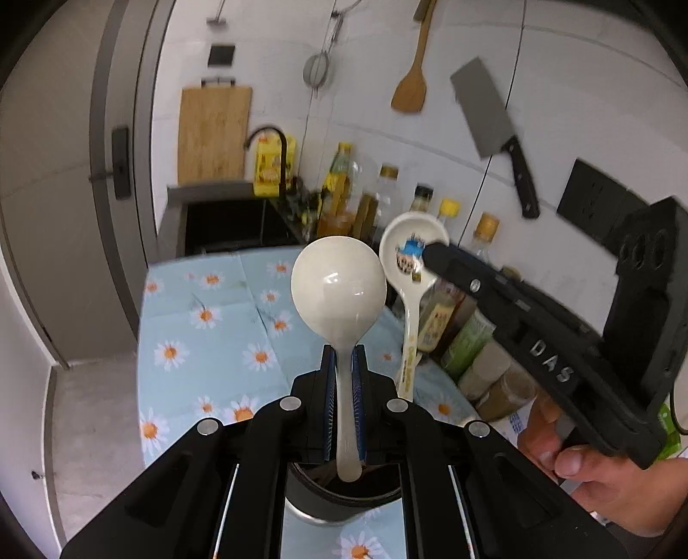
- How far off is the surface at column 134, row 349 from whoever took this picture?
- 110.0 cm
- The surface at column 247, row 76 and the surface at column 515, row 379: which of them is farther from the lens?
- the surface at column 247, row 76
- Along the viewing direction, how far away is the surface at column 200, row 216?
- 82.3 cm
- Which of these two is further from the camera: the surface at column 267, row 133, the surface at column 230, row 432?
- the surface at column 267, row 133
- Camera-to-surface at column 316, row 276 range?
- 10.8 cm
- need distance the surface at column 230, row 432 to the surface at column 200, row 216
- 94.3 cm
